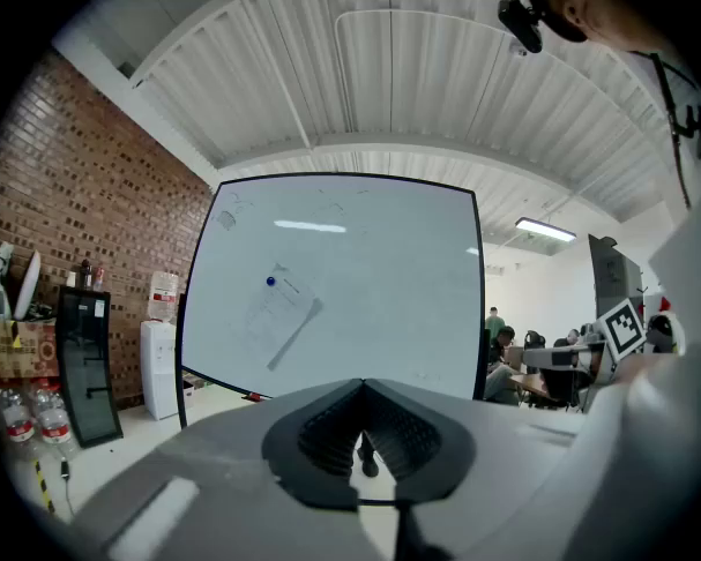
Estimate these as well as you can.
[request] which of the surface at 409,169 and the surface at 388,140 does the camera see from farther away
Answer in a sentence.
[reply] The farther one is the surface at 409,169.
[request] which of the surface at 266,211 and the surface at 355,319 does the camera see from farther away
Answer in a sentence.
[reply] The farther one is the surface at 266,211.
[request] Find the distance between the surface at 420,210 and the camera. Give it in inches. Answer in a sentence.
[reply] The depth is 23.1 inches.
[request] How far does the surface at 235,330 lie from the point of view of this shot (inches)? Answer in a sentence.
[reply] It's about 22.3 inches away.
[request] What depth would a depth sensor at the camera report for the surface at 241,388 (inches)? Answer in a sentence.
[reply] It's roughly 20.6 inches from the lens.
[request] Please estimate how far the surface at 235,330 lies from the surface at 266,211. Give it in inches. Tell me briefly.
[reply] Just about 18.7 inches.
